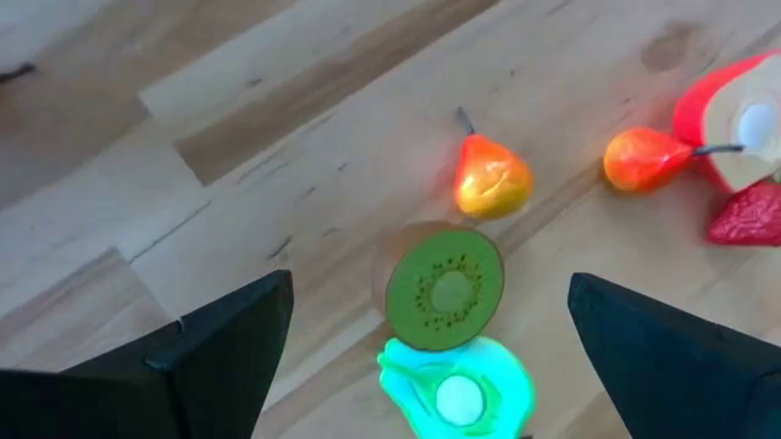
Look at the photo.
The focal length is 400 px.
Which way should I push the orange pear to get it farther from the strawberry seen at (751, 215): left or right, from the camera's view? left
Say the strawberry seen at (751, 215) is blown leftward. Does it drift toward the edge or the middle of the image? the middle
